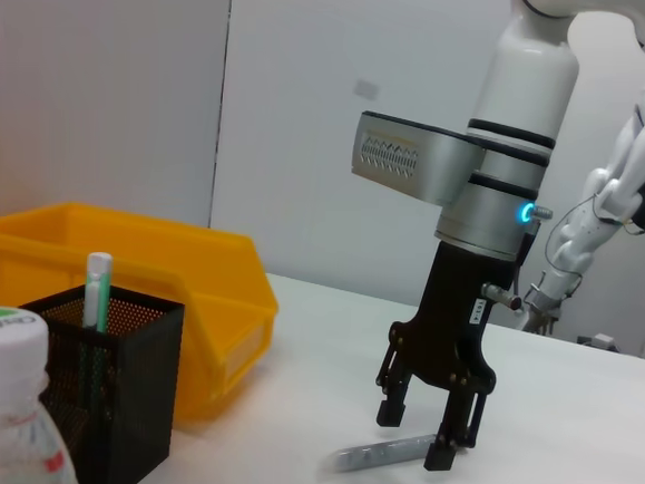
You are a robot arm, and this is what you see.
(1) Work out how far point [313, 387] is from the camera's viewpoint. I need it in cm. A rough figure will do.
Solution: About 60 centimetres from the camera.
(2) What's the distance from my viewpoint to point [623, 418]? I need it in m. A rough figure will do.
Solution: Roughly 0.63 metres.
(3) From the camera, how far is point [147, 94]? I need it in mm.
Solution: Somewhere near 742 millimetres.
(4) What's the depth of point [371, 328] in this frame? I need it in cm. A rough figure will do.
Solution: 77 centimetres, roughly.
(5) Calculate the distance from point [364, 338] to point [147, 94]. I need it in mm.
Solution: They're about 356 millimetres apart.
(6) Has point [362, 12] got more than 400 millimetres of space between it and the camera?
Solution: yes
